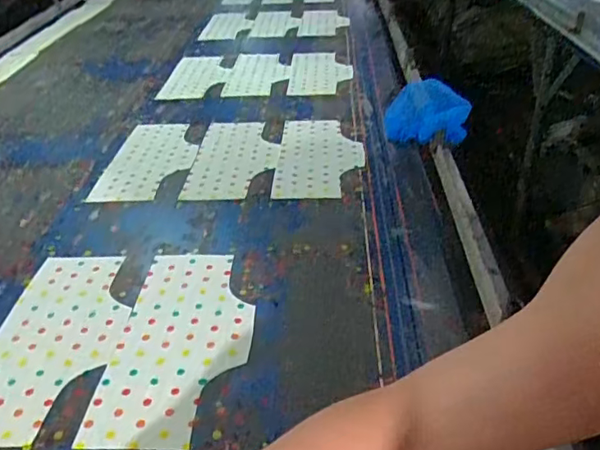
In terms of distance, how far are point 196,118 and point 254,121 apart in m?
0.136

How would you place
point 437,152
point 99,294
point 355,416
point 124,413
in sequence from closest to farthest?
point 355,416 < point 124,413 < point 99,294 < point 437,152

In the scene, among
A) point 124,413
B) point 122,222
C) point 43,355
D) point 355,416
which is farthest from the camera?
point 122,222

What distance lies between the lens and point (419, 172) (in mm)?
1009

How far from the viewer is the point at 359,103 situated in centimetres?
133.6

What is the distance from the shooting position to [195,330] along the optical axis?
2.266 ft

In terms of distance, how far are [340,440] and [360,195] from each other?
1.960ft

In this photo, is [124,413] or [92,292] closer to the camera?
[124,413]

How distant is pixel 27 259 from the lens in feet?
2.724

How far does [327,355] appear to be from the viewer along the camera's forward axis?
66.6 centimetres

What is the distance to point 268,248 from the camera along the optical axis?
82.9 cm

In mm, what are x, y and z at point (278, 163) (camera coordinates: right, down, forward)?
(-40, -116, 1043)

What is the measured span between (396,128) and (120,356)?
2.294 feet

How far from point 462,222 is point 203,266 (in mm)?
412

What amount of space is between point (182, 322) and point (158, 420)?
14.6 centimetres

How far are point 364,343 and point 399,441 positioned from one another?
30.7cm

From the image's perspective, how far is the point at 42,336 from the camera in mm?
700

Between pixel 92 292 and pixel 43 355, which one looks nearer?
pixel 43 355

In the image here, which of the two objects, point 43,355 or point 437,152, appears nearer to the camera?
point 43,355

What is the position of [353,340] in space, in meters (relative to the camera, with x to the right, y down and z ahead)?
(0.067, 0.144, 0.685)

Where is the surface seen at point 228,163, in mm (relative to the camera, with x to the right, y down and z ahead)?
(-137, -117, 1056)

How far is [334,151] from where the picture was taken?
1086mm

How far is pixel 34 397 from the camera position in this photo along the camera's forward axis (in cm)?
61.6
